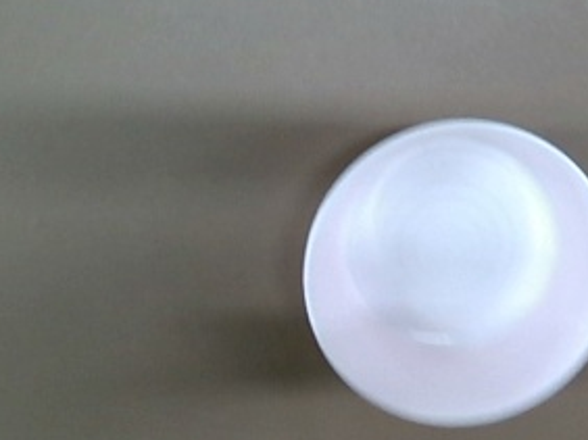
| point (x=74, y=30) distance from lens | 324 millimetres |
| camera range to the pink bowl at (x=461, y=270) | 335 millimetres |
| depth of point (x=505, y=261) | 333 millimetres |
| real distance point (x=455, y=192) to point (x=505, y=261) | 37 millimetres |
